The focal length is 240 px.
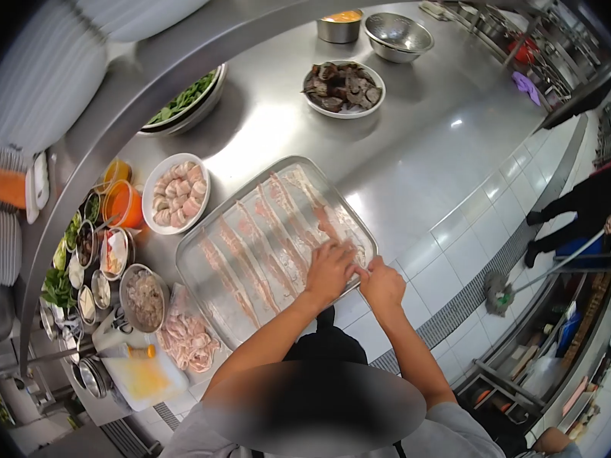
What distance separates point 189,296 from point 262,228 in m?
0.268

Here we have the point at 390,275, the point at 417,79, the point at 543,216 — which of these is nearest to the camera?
the point at 390,275

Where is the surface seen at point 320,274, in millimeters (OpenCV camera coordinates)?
(32, 96, 486)

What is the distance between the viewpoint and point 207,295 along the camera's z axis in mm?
555

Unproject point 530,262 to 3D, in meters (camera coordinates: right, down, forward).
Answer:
(1.636, 0.211, 1.099)

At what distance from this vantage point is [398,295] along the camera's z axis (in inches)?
17.59

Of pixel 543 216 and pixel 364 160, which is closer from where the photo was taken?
pixel 364 160

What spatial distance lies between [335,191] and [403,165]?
0.217 metres

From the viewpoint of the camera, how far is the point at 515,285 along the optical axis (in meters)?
1.130

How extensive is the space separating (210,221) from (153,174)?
9.81 inches

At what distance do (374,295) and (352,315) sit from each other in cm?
102.3

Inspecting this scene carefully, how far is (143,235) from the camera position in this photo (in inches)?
23.78

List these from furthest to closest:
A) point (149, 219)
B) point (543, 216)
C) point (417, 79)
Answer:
1. point (543, 216)
2. point (417, 79)
3. point (149, 219)

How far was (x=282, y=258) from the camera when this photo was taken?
56.4 cm

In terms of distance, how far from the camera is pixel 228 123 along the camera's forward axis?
25.43 inches

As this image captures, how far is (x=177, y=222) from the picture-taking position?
21.87 inches

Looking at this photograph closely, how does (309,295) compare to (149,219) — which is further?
(149,219)

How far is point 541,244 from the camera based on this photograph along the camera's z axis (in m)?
1.051

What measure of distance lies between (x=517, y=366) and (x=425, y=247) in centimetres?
107.0

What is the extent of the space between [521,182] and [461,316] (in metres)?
1.206

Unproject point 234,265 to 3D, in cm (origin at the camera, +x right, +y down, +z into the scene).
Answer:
(-17.8, 8.9, 56.4)

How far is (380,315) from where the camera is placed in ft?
1.406
